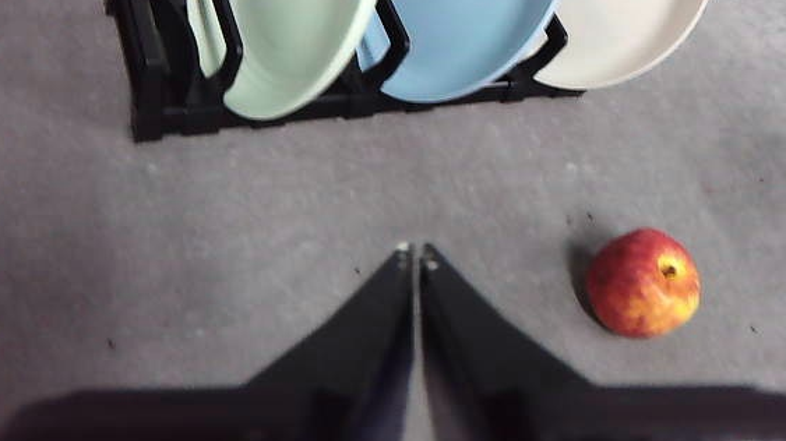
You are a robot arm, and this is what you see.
Operator: Would the apple go between two walls 20 cm apart? Yes or no?
Robot: yes
Operator: From the camera, how far is the apple?
Robot: 43.6 cm
